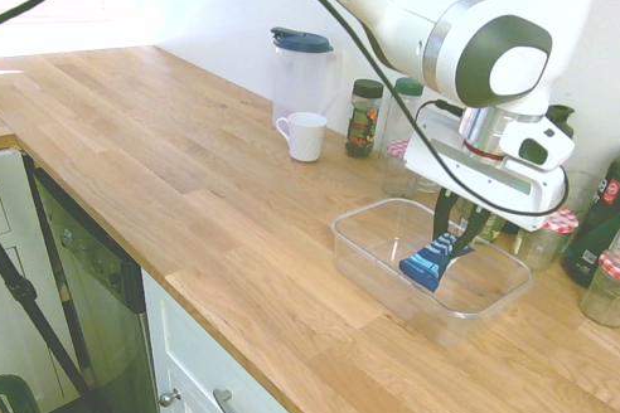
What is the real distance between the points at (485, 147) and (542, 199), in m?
0.086
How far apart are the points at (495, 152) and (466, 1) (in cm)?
17.6
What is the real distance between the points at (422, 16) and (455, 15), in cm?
3.7
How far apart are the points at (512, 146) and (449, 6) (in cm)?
16.6
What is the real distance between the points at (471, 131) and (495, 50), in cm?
13.3
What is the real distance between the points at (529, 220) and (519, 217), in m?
0.012
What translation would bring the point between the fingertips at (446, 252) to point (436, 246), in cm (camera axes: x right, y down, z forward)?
-1.6, -0.9, -0.6
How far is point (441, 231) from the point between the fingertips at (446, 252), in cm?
3.7
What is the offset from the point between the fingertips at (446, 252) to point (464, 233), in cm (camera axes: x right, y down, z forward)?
1.1, -2.3, -4.3
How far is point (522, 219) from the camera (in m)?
0.582
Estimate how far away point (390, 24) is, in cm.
50.0
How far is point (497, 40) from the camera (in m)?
0.427
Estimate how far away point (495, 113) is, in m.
0.530
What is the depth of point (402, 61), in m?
0.510
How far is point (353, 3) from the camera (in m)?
0.468
